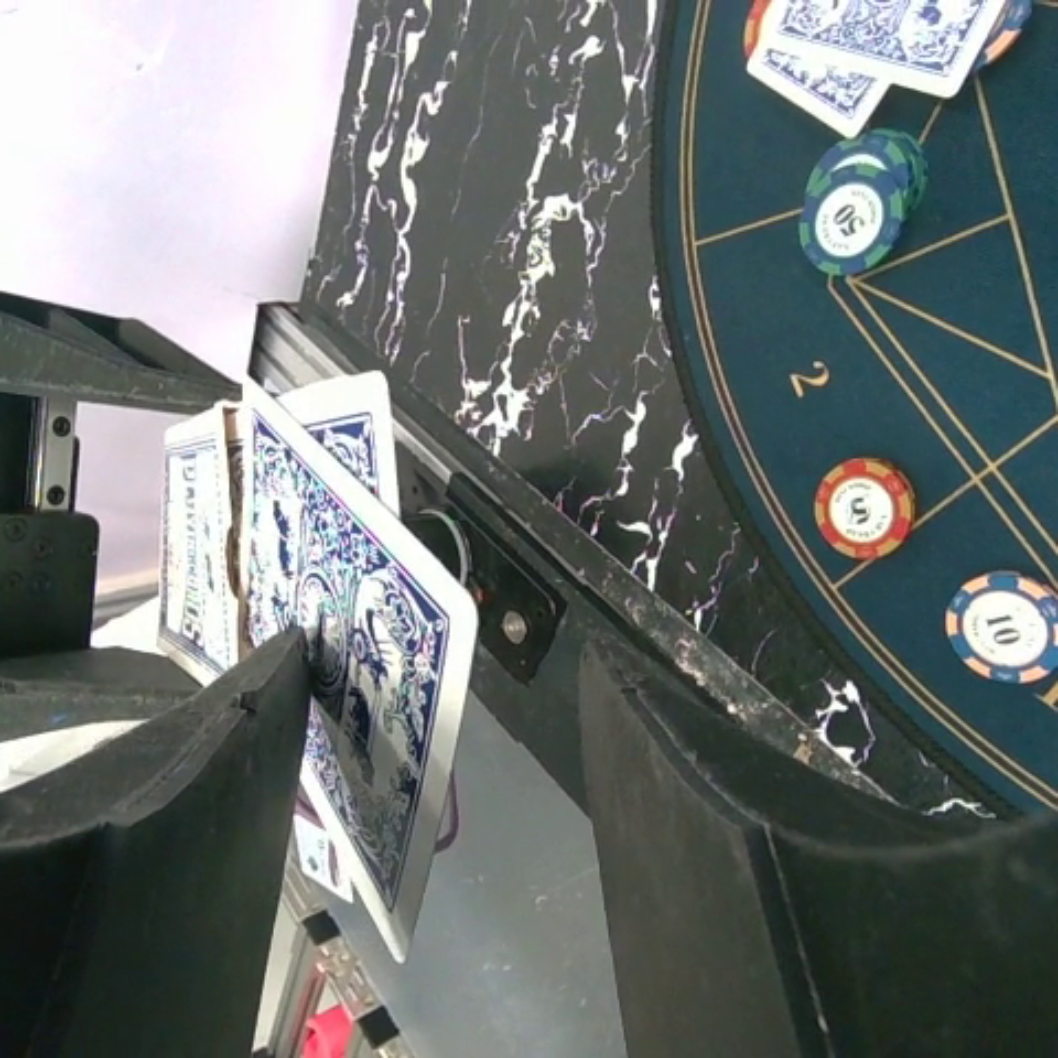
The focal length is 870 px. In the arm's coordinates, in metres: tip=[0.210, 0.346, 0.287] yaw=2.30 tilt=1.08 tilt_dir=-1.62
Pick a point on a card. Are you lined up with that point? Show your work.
Card: at (922, 45)
Going straight down, the gripper lands at: (442, 652)
Error right in the image ≈ -0.044 m, after correcting for the viewing angle (in raw pixels, the point is right of the landing spot)
Error up in the image ≈ 0.158 m
Image right, in the arm's axes = (cos(yaw), sin(yaw)) = (cos(2.30), sin(2.30)) = (-0.666, 0.746)
Image up, in the arm's axes = (-sin(yaw), cos(yaw)) = (-0.746, -0.666)
Move = error right × image right + error up × image up = -0.044 × (-0.666, 0.746) + 0.158 × (-0.746, -0.666) = (-0.089, -0.138) m
Goal = tip + move = (0.210, 0.346) + (-0.089, -0.138) = (0.121, 0.208) m
Distance to move = √((-0.089)² + (-0.138)²) = 0.164 m
Lined up (within 0.02 m)? 0.164 ≥ 0.02, so no
